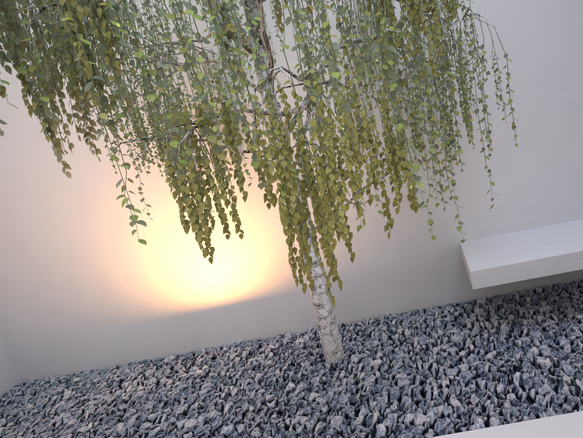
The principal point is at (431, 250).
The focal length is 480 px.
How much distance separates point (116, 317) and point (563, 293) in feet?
9.86

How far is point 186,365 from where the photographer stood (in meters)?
3.14

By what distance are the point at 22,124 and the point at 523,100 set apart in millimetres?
3099

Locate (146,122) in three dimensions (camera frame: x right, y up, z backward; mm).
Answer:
(-1749, 795, -2967)

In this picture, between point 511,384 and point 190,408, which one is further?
point 190,408

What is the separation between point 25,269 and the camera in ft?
10.4

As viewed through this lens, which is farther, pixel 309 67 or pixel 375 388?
pixel 375 388

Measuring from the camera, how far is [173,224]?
3124 millimetres

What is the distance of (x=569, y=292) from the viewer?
3.09 m

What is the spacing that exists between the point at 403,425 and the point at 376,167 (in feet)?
3.55

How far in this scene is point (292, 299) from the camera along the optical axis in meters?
3.26

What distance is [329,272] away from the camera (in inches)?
65.2

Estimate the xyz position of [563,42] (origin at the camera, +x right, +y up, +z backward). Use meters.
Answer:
(0.81, 1.26, -2.89)

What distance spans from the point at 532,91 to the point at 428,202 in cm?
93

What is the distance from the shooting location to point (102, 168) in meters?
3.03

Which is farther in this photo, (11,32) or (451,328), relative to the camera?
(451,328)

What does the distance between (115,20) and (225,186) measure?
62 centimetres

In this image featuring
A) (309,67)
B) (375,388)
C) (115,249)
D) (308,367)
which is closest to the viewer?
(309,67)

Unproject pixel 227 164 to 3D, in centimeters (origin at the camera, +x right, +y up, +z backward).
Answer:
(-127, 55, -303)

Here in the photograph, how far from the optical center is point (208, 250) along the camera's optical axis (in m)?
1.74

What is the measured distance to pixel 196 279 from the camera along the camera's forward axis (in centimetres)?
321

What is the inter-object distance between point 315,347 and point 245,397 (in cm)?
59

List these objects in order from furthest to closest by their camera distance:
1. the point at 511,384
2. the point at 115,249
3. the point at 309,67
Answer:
the point at 115,249 > the point at 511,384 > the point at 309,67
